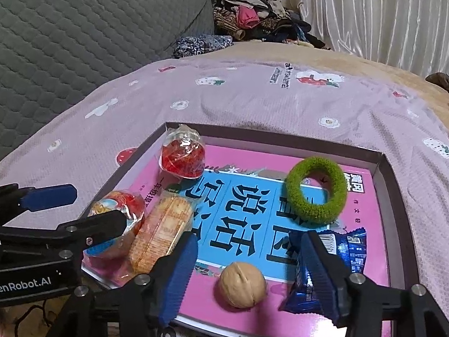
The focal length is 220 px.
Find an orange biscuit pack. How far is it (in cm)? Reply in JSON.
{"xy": [164, 232], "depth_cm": 16.4}
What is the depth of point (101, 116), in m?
0.377
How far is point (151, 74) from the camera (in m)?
0.571
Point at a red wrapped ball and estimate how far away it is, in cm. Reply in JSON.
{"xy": [181, 156], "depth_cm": 21.8}
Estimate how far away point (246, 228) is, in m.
0.200
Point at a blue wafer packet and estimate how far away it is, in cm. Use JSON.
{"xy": [356, 250], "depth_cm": 15.2}
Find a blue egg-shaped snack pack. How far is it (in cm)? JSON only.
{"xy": [133, 206], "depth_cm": 16.6}
